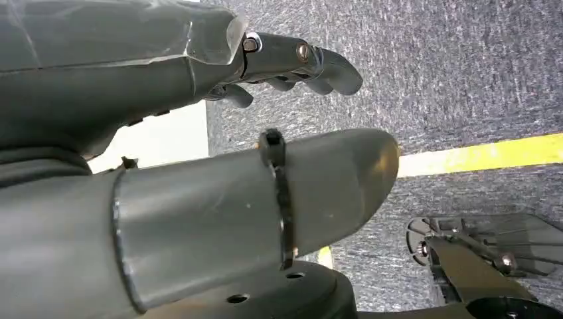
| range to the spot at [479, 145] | 46.2 centimetres |
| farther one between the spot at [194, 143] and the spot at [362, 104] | The spot at [194, 143] |
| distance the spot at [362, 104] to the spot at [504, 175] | 28.6 centimetres |
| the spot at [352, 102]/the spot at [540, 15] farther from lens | The spot at [352, 102] |
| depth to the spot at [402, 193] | 55.6 centimetres |
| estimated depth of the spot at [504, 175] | 44.0 centimetres |
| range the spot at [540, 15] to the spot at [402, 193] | 34.0 centimetres |
